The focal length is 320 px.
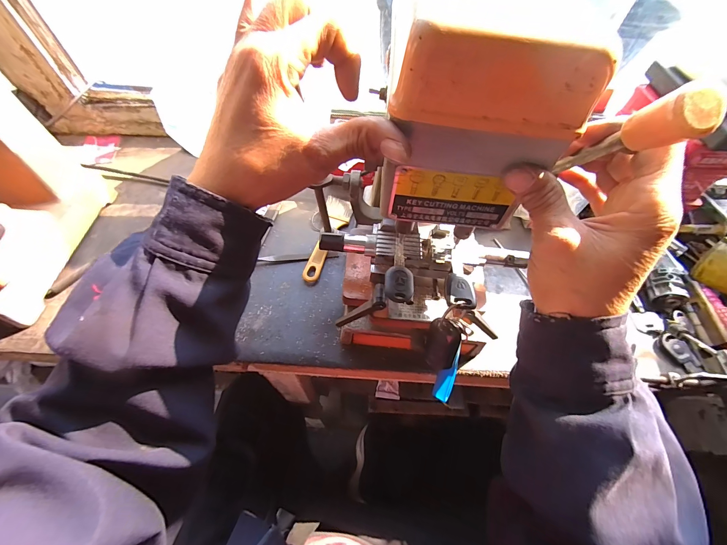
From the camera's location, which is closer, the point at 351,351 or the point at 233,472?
the point at 351,351

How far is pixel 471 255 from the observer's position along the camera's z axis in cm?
30.7

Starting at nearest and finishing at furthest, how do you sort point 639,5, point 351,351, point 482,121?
point 482,121 < point 351,351 < point 639,5

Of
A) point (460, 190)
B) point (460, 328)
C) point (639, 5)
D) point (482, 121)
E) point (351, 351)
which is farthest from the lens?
point (639, 5)

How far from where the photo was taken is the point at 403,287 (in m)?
0.275

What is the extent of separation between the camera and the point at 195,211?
19.0 centimetres

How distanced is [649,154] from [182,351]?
0.300m

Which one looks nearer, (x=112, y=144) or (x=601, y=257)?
(x=601, y=257)

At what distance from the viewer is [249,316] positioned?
36.4cm

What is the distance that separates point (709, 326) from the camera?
0.380 meters

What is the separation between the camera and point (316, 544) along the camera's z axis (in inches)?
15.50

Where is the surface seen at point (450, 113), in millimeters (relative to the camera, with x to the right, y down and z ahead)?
(47, -87, 173)

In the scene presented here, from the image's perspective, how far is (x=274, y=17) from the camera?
0.597ft

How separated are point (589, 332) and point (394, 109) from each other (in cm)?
17.5

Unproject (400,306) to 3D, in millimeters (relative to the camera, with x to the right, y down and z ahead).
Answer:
(36, 33, 308)

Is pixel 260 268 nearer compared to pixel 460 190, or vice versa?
pixel 460 190

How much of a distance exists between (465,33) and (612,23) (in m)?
0.418

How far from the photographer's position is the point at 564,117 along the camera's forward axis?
17.1 centimetres

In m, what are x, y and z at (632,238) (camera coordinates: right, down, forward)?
(0.148, -0.019, 0.175)

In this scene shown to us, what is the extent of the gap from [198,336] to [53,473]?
10.4cm

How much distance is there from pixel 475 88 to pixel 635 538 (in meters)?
0.266

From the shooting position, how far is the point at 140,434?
0.221m

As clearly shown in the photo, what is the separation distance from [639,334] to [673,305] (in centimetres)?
5.6
